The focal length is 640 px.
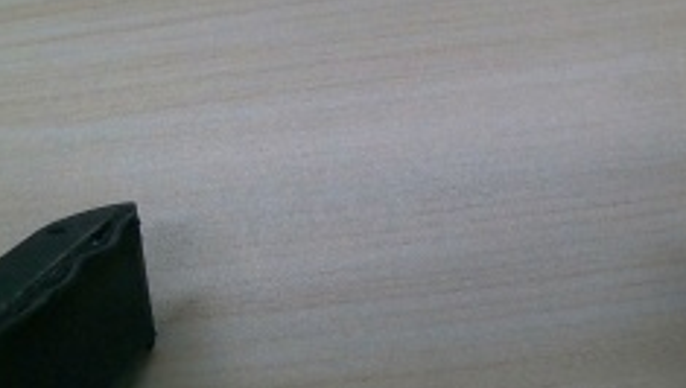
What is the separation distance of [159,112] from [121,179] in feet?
0.049

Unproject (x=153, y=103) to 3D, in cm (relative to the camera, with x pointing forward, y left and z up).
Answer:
(12.5, 3.6, 1.7)

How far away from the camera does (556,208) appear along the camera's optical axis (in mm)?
108

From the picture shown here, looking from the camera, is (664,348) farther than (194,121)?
No

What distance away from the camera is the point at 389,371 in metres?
0.099

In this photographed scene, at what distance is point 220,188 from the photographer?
0.380 ft

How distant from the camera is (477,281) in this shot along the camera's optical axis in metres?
0.104

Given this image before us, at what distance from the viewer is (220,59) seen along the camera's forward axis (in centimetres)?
12.8

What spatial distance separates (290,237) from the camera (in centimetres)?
11.0

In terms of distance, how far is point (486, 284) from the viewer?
104 mm

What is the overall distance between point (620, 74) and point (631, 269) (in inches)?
1.53

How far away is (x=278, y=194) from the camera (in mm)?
114

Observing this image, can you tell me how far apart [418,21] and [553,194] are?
45mm

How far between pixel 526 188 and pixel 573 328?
0.026 meters

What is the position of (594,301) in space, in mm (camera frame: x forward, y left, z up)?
(101, -41, -18)

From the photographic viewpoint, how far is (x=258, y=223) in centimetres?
11.2

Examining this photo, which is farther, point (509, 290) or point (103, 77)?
point (103, 77)

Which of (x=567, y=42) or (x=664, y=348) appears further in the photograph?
(x=567, y=42)

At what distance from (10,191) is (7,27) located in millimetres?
39

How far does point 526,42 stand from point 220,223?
0.067m

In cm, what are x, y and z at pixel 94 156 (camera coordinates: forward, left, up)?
(12.1, 4.6, 0.7)
